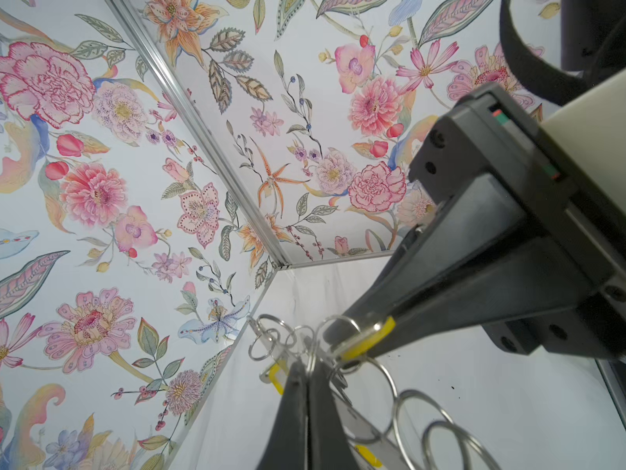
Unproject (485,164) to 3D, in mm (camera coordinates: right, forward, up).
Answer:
(60, 93, 23)

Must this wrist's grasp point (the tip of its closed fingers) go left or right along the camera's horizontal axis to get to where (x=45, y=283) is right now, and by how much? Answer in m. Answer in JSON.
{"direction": "left", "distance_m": 0.489}

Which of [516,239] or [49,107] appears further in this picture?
[49,107]

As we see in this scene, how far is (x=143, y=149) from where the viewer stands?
2.120 feet

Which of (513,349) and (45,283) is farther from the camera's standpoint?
(45,283)

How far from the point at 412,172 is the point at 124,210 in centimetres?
66.7

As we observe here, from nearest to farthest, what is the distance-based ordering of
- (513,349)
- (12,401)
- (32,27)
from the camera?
(513,349) → (12,401) → (32,27)

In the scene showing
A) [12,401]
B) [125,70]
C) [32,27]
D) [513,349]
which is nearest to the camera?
[513,349]

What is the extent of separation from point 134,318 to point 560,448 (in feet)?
2.446

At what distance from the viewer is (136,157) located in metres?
0.631

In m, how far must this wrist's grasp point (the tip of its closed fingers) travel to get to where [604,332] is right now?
0.107

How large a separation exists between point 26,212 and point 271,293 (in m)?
0.581

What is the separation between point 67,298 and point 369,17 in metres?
0.765

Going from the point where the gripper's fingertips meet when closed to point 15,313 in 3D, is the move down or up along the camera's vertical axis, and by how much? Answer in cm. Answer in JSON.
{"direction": "down", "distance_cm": 7.6}

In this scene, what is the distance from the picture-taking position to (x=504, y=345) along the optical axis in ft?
0.434

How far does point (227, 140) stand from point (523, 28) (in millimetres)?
694

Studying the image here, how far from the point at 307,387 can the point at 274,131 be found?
701 millimetres

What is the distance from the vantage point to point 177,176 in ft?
2.342

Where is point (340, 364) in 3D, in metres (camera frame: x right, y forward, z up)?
(0.009, 0.094, -0.042)

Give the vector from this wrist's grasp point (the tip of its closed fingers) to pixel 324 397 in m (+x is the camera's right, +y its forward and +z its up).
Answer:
(0.006, -0.019, 0.005)

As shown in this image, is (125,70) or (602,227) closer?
(602,227)

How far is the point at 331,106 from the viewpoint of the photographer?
0.615 metres

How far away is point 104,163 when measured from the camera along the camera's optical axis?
1.881 ft

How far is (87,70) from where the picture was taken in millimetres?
566

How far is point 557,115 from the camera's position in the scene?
0.088m

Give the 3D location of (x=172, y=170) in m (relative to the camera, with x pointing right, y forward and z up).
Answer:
(-0.383, 0.703, 0.164)

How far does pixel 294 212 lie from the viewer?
849 millimetres
